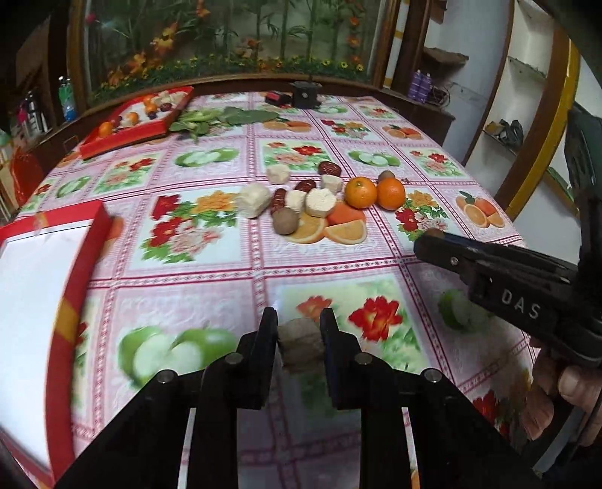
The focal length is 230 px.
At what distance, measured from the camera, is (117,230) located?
15.4cm

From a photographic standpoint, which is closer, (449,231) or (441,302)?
(441,302)

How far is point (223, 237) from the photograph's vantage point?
6.34 inches

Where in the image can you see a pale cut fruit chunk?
[301,344]

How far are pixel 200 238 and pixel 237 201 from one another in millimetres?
38

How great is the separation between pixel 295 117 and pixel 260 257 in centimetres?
30.3

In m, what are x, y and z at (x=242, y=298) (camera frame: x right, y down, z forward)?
(-0.033, 0.026, 0.132)

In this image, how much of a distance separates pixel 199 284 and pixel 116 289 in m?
0.064

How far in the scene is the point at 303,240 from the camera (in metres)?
0.167

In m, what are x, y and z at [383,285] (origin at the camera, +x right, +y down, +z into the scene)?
(0.057, 0.021, 0.149)

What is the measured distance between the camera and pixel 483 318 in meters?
0.136

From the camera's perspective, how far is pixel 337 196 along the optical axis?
20.6cm

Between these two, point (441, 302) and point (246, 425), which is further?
point (441, 302)

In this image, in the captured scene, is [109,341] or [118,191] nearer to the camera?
[109,341]

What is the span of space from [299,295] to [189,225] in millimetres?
101

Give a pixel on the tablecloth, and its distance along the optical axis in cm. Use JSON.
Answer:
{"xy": [196, 278], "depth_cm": 13.6}

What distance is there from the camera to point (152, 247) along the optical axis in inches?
5.80

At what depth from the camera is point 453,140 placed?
3.493 ft

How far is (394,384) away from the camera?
0.199ft
